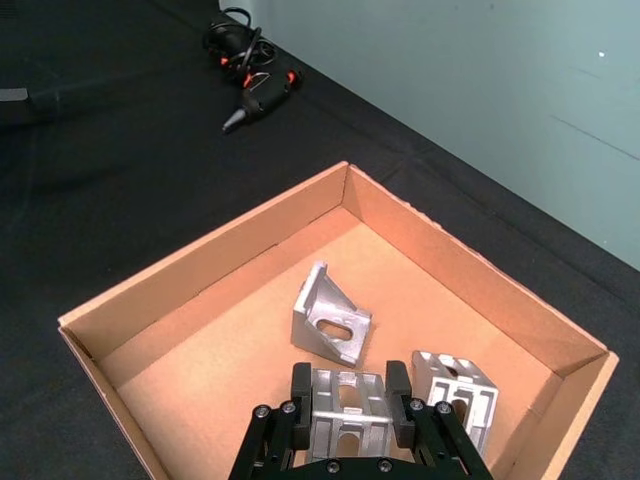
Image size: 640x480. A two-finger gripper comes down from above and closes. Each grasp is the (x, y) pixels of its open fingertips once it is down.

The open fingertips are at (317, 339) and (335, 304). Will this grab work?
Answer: No

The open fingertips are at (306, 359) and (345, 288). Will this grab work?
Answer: Yes

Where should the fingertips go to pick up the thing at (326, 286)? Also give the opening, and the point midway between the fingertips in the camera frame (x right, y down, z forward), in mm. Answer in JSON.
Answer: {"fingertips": [[293, 372], [342, 273]], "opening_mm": 72, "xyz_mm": [1, 45, 230]}

